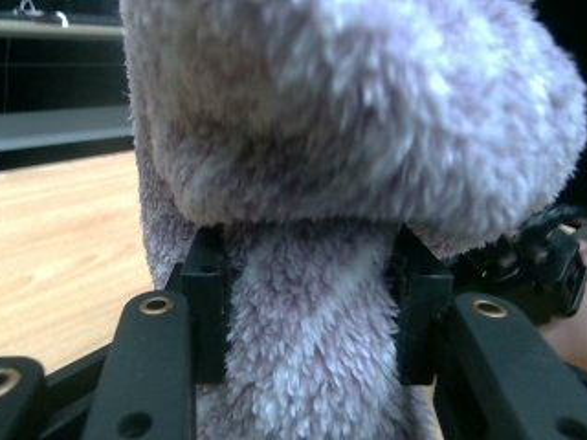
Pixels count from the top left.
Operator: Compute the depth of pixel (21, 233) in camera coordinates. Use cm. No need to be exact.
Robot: 34 centimetres
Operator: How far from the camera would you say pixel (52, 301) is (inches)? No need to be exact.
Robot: 11 inches
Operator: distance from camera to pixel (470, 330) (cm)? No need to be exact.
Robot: 7 centimetres
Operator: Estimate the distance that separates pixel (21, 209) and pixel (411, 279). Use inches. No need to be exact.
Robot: 16 inches
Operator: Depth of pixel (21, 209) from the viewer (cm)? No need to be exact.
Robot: 37 centimetres
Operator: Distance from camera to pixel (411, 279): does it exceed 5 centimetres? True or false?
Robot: true
